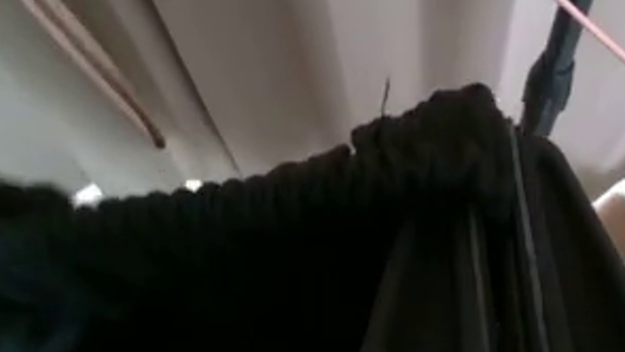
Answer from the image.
Q: Which is closest to the camera between the spot at <204, 73> and the spot at <255, 151>?
1. the spot at <204, 73>
2. the spot at <255, 151>
A: 1
Q: Is the spot at <469, 11> nearer the camera than the spot at <420, 73> is?
1. No
2. Yes
A: 2
Q: What's the length of the vector from the spot at <22, 26> to the spot at <420, 73>?
1. 187 mm
2. 799 mm
3. 304 mm
4. 493 mm
A: 4
Q: Need depth of the spot at <22, 26> from the camera.
1. 1403 mm
2. 2215 mm
3. 889 mm
4. 563 mm
A: 3
Q: What's the 3D distance the spot at <255, 151> to the spot at <204, 73>?
1. 159 mm
2. 239 mm
A: 2
